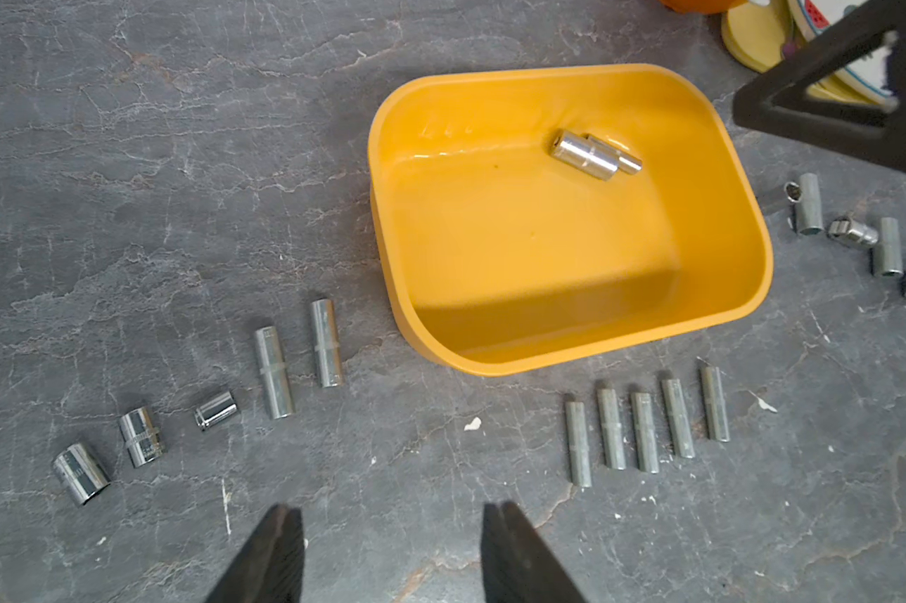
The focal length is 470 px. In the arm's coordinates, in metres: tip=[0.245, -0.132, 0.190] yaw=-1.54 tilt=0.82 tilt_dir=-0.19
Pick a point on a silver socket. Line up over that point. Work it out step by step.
Silver socket: at (79, 469)
Where the gripper would land: (317, 461)
Gap right in the picture ≈ -0.117 m
Gap up in the picture ≈ 0.000 m
Picture right, in the arm's axes = (cos(yaw), sin(yaw)) = (cos(-1.54), sin(-1.54)) = (0.031, -1.000)
Picture up, in the arm's axes = (-sin(yaw), cos(yaw)) = (1.000, 0.031)
Move = gap right × picture right + gap up × picture up = -0.117 × (0.031, -1.000) + 0.000 × (1.000, 0.031) = (-0.004, 0.117) m
Target = tip + move = (0.245, -0.132) + (-0.004, 0.117) = (0.241, -0.015) m
Length of the move = √((-0.004)² + 0.117²) = 0.117 m
Lined up before moving (within 0.02 m)? 0.117 ≥ 0.02, so no
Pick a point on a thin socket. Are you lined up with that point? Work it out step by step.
Thin socket: at (266, 336)
Where the gripper would land: (317, 461)
Gap right in the picture ≈ -0.032 m
Gap up in the picture ≈ 0.063 m
Picture right, in the arm's axes = (cos(yaw), sin(yaw)) = (cos(-1.54), sin(-1.54)) = (0.031, -1.000)
Picture up, in the arm's axes = (-sin(yaw), cos(yaw)) = (1.000, 0.031)
Move = gap right × picture right + gap up × picture up = -0.032 × (0.031, -1.000) + 0.063 × (1.000, 0.031) = (0.062, 0.034) m
Target = tip + move = (0.245, -0.132) + (0.062, 0.034) = (0.307, -0.098) m
Length of the move = √(0.062² + 0.034²) = 0.071 m
Lined up (within 0.02 m)? 0.071 ≥ 0.02, so no
